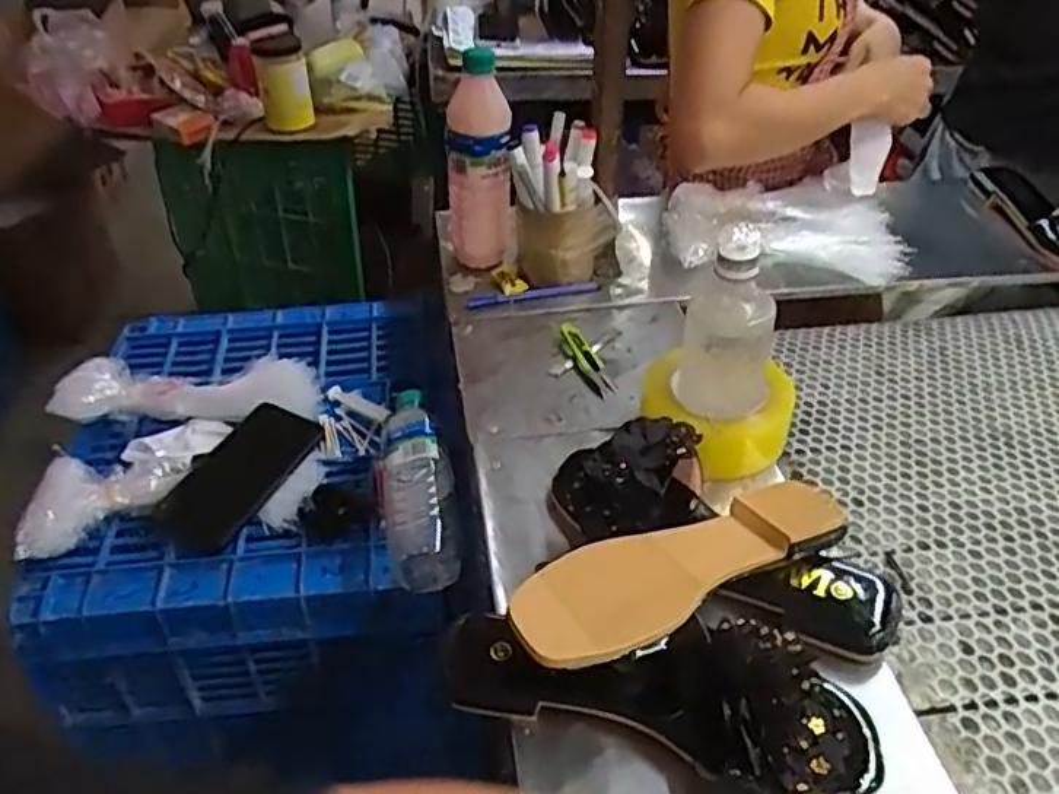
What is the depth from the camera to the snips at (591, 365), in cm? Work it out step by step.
Edges: (561, 324), (608, 393)
Physical size across the line of sight ≈ 8.0 cm
Apparent size = √((608 − 561)² + (393 − 324)²) = 83 px
Focal length ≈ 810 px
Depth = focal length × physical size ÷ apparent size = 810 × 8.0 ÷ 83 = 78.1 cm
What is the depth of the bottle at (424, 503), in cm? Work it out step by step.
Edges: (404, 390), (428, 593)
Physical size across the line of sight ≈ 18.9 cm
Apparent size = √((428 − 404)² + (593 − 390)²) = 204 px
Depth = focal length × physical size ÷ apparent size = 810 × 18.9 ÷ 204 = 75.0 cm
